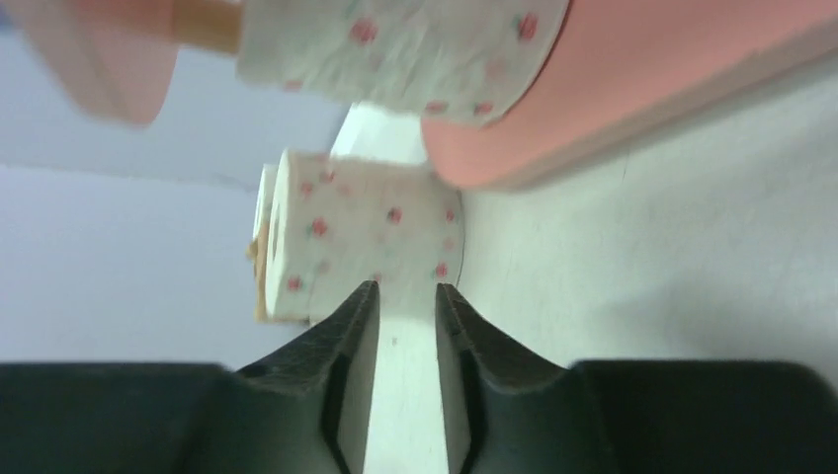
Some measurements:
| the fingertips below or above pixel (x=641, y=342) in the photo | Above |
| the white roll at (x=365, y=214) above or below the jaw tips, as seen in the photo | Above |
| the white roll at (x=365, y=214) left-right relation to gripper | Left |
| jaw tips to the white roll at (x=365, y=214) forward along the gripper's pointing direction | 0.094 m |
